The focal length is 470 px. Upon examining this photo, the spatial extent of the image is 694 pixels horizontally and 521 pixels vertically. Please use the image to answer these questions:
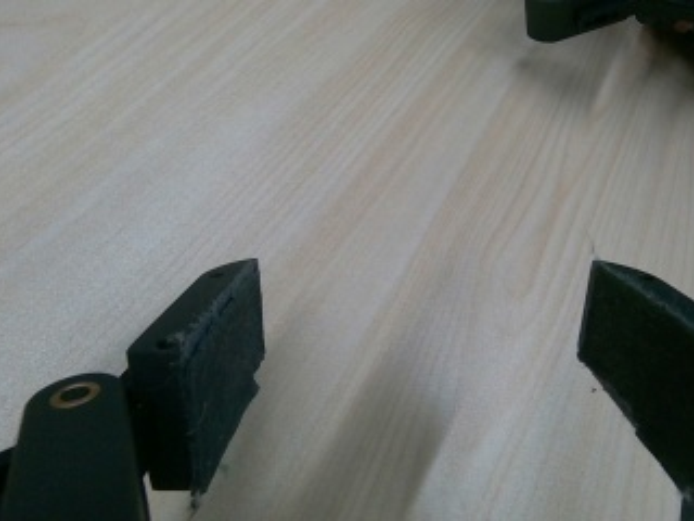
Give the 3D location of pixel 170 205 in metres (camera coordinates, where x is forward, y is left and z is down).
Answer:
(0.131, 0.048, -0.015)

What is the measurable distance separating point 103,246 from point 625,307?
11.9cm

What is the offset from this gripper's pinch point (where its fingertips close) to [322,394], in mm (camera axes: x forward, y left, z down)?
(7, 25, 27)

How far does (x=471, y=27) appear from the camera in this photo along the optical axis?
0.698 ft

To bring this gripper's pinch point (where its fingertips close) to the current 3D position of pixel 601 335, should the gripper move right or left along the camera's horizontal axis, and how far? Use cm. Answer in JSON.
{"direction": "right", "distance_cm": 3.2}

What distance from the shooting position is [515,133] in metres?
0.186

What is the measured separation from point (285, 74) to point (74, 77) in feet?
0.208

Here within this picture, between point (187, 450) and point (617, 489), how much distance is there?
0.121 metres

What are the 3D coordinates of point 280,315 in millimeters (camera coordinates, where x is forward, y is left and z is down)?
(125, 17, 15)

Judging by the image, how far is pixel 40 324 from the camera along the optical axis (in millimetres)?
109

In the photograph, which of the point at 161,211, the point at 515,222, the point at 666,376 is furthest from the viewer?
the point at 515,222

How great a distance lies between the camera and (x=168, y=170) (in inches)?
5.34

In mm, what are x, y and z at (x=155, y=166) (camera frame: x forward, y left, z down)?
(135, 53, -26)

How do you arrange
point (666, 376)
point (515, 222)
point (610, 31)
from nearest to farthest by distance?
point (666, 376)
point (515, 222)
point (610, 31)

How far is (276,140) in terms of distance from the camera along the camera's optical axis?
151mm

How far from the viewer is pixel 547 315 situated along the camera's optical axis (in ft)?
0.486

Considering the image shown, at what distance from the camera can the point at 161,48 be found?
0.511 ft

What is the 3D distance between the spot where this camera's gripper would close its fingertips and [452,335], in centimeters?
3.1

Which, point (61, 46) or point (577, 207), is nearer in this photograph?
point (61, 46)

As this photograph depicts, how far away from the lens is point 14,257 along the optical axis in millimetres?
114

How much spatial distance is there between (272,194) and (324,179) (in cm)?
1.8

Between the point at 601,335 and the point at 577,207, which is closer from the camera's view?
the point at 601,335

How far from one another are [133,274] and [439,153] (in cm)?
10.8

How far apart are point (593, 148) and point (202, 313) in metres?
0.187

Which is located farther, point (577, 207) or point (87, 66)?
point (577, 207)

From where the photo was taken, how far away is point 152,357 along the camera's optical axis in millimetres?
66

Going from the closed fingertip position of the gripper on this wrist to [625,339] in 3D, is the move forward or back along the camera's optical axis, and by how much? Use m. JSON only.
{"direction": "back", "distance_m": 0.029}
